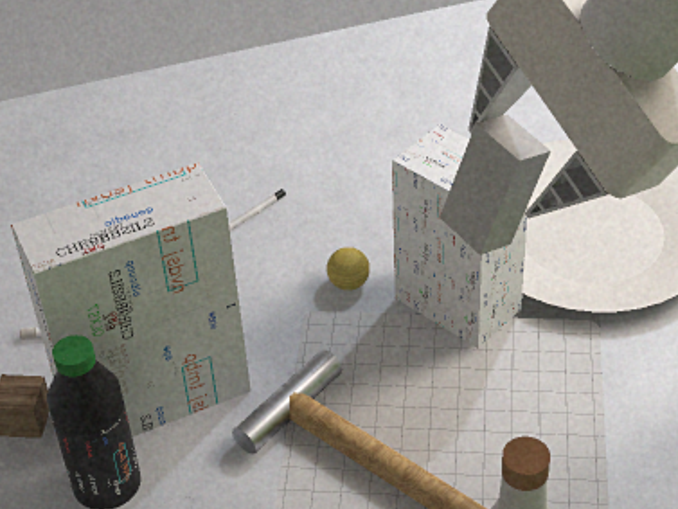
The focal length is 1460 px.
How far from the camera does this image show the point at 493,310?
1.268 m

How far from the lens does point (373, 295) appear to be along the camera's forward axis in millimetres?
1335

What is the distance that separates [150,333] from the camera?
1158mm

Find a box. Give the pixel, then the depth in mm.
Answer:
(439, 256), 1243 mm

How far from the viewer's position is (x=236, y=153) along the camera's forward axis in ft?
4.875

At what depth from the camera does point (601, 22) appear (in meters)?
0.880

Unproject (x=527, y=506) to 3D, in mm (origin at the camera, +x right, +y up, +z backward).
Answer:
(120, -160, -922)

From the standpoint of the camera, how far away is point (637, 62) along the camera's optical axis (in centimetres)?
88.0

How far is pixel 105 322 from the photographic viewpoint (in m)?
1.129

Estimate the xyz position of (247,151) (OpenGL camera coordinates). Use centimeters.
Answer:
(-9.4, 10.5, -148.7)

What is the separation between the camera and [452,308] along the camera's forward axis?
1.274 meters

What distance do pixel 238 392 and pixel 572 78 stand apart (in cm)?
47.0

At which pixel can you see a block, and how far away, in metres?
[20,405], 1.211 metres
